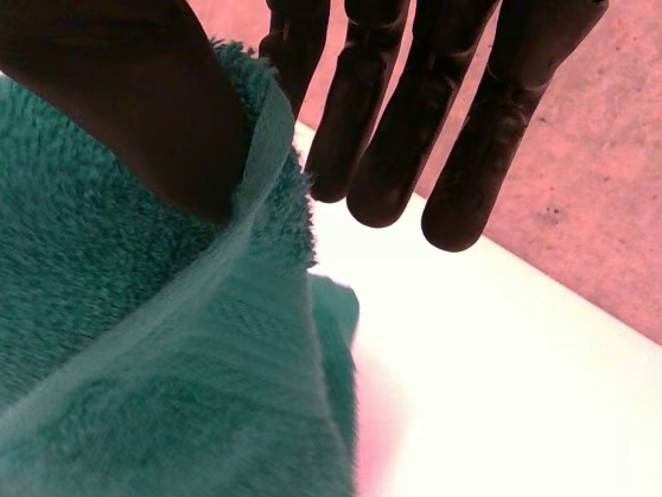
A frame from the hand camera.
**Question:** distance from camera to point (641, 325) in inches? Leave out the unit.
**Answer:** 23.2

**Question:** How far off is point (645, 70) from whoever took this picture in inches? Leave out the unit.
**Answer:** 20.8

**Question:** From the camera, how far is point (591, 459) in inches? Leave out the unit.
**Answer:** 13.4

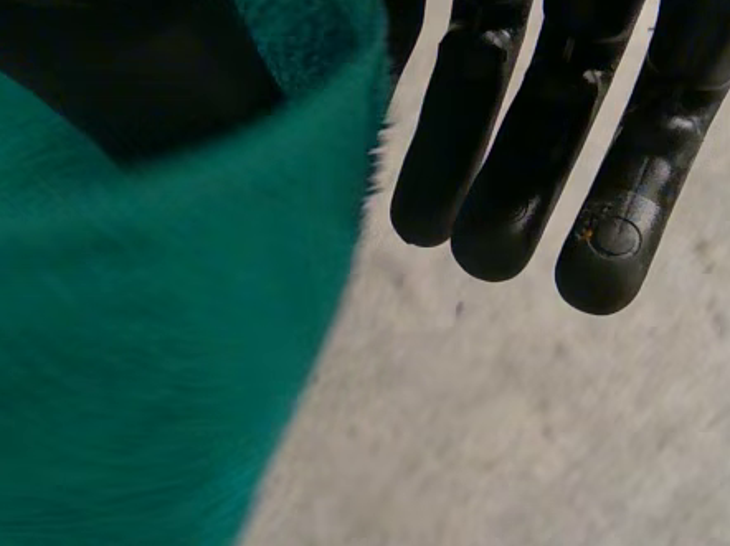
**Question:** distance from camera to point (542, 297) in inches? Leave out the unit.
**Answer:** 24.3

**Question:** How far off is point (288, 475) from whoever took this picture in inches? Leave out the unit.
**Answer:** 22.8

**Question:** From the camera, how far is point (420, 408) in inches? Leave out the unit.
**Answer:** 23.5

